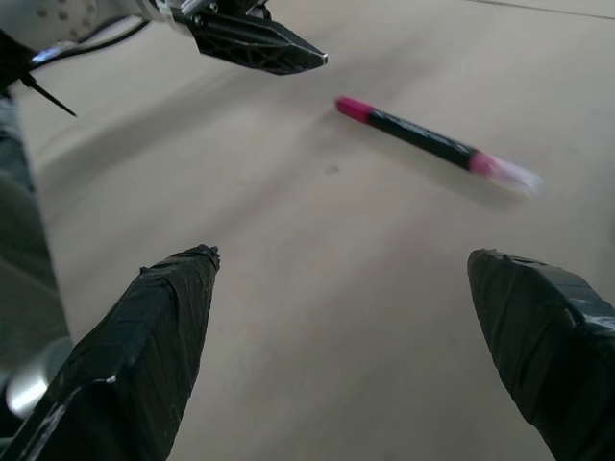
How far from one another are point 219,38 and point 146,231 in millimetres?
126

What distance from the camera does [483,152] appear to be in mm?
185

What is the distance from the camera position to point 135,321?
0.204 ft

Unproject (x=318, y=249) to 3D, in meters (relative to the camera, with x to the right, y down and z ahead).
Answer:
(0.008, 0.009, 0.186)

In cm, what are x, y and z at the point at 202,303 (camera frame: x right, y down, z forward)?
(-2.3, 1.7, 8.8)

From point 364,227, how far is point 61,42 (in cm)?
23.9

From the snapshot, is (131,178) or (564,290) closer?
(564,290)

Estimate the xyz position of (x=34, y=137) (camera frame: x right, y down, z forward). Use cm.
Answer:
(-26.8, -9.2, 37.3)

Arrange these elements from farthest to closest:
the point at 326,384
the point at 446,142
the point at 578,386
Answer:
the point at 446,142
the point at 326,384
the point at 578,386

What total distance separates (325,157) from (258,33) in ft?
0.266

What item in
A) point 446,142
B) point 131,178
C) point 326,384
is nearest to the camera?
point 326,384

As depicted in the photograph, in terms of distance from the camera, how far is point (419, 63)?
0.248 m

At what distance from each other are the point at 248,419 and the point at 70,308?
0.142 metres

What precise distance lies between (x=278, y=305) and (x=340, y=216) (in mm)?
56

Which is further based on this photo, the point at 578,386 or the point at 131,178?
the point at 131,178

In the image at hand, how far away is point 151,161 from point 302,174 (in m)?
0.128

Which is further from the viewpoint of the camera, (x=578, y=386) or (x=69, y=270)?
(x=69, y=270)

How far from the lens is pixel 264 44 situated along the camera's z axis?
0.722 ft

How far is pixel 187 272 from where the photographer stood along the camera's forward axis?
8.2cm

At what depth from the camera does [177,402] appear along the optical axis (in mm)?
70

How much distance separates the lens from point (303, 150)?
0.235 metres

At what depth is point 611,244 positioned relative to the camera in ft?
0.458

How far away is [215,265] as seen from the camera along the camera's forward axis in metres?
0.105
